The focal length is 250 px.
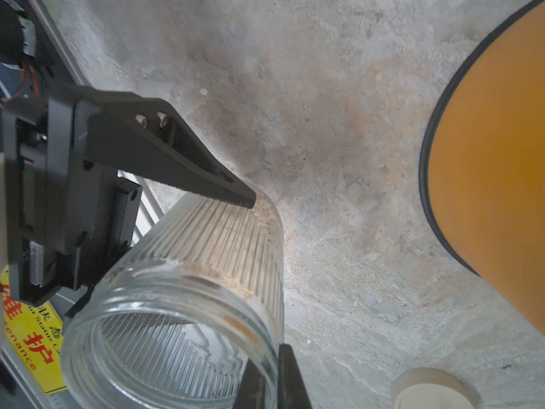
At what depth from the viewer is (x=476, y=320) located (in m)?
0.252

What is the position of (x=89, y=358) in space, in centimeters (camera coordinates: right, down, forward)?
(-7.6, 5.9, 9.9)

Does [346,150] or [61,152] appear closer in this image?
[61,152]

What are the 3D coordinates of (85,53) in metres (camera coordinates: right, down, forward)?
(-0.231, -0.174, 0.310)

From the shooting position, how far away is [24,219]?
11.6 cm

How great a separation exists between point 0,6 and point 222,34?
0.263m

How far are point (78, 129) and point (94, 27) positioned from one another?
0.963ft

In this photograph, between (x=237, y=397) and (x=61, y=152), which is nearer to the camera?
(x=237, y=397)

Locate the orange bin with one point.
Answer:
(537, 174)

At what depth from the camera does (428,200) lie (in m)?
0.236

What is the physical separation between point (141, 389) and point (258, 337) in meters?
0.068

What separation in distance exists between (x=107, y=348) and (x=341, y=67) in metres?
0.264

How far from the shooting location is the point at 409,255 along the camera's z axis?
0.257m

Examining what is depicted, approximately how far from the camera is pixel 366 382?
302 mm

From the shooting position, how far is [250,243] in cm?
12.2

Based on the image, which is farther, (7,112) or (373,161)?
(373,161)

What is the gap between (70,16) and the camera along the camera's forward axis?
30.6 cm

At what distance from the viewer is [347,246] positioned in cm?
27.3

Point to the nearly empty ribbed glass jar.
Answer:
(203, 250)
